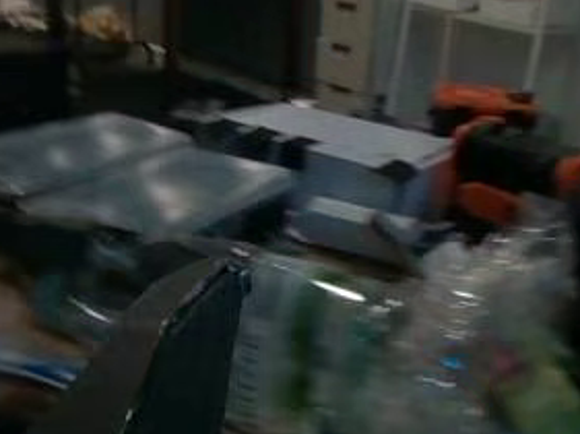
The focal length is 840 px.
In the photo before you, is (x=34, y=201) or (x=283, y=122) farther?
(x=283, y=122)

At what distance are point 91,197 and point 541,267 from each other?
0.267 meters

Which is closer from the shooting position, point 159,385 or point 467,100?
point 159,385

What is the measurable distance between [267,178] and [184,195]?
0.183 ft

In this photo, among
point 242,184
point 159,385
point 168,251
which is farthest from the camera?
point 242,184

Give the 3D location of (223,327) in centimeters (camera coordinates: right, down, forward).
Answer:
(-0.7, 1.2, 9.9)

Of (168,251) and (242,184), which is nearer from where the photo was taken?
(168,251)

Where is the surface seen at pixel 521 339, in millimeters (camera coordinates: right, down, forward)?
(101, 54, 362)

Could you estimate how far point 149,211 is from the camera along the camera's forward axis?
0.487m

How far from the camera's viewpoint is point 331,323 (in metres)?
0.328

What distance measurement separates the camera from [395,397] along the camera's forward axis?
1.049ft

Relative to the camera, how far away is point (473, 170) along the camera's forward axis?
0.547 meters

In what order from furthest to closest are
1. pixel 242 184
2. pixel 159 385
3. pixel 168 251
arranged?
pixel 242 184, pixel 168 251, pixel 159 385

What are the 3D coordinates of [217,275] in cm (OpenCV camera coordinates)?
(-0.8, 0.7, 10.0)

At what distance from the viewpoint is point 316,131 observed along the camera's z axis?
0.634 metres

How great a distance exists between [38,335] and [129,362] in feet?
1.148

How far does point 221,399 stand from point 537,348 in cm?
29.5

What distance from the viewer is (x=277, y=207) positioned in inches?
21.75

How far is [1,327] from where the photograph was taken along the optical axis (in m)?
0.423

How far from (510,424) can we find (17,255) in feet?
0.761

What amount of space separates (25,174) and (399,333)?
295mm

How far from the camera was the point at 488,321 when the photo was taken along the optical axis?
1.126 ft

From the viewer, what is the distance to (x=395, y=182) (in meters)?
0.551
